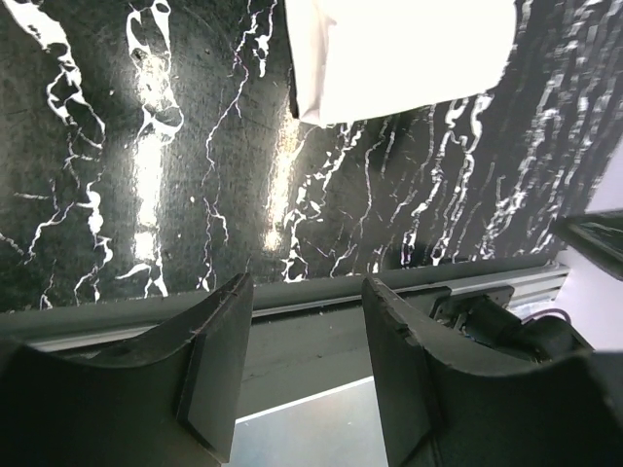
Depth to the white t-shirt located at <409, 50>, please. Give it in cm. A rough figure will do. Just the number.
29

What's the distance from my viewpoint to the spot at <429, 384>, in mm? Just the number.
70

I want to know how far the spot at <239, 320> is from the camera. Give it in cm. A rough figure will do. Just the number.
12

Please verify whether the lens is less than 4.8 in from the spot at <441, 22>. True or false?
false

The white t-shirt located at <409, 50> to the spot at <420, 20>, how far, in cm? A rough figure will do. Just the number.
2

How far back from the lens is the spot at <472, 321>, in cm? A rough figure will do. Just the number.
55

